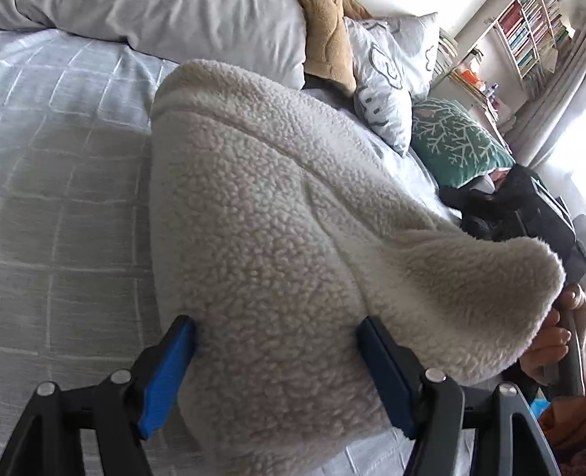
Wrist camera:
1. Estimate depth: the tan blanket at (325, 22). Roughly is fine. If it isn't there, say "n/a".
40 cm.
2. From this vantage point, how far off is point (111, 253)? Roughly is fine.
18 cm.
